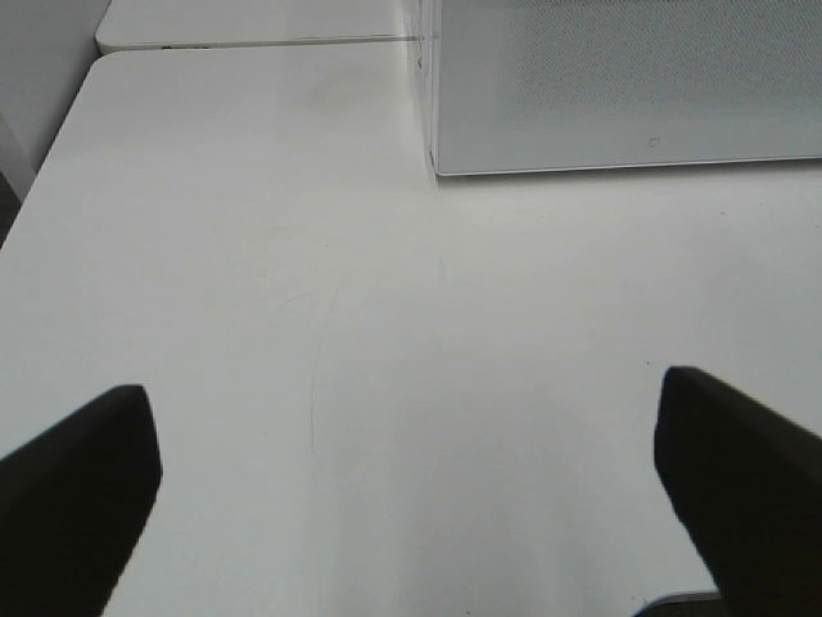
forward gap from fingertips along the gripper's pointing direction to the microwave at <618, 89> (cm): 39
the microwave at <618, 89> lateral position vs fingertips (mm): right by 161
